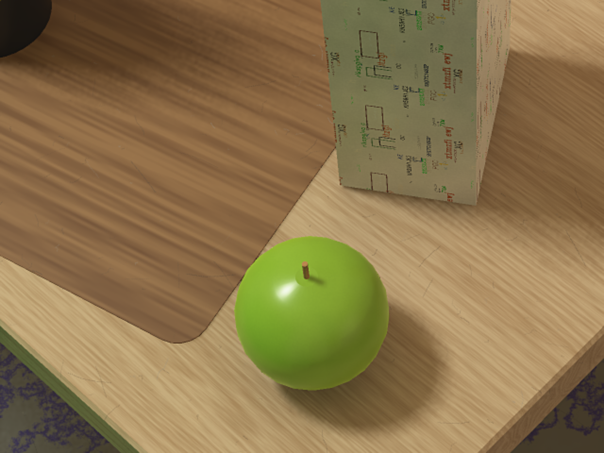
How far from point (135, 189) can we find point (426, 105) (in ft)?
0.509

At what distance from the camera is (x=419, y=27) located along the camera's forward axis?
2.499 feet

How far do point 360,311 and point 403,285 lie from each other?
0.068 m

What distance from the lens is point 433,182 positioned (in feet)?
2.804

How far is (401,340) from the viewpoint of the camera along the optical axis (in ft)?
2.725

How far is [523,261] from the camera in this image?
84.7 centimetres

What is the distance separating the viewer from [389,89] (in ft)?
2.630

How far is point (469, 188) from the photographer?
85.2 cm

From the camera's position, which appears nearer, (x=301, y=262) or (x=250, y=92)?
(x=301, y=262)

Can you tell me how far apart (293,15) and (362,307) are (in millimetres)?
204

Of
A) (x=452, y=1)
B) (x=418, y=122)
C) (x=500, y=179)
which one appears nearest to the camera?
(x=452, y=1)

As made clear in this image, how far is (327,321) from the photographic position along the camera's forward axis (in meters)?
0.775

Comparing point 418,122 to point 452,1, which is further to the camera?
point 418,122

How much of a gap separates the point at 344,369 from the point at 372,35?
138 millimetres

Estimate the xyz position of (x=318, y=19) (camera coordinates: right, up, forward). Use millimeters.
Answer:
(8, 101, 928)

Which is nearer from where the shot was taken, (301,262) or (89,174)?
(301,262)

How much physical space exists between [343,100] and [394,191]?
6.9 centimetres

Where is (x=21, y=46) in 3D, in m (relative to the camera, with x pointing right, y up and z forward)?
(-0.137, 0.088, 0.930)

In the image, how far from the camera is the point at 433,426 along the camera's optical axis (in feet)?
2.649

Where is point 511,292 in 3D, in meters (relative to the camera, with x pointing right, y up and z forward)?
(0.093, -0.029, 0.839)

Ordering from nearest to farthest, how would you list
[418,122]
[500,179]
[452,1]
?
[452,1] < [418,122] < [500,179]

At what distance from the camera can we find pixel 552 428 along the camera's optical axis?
1.476m

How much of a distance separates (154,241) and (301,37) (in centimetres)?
13.2
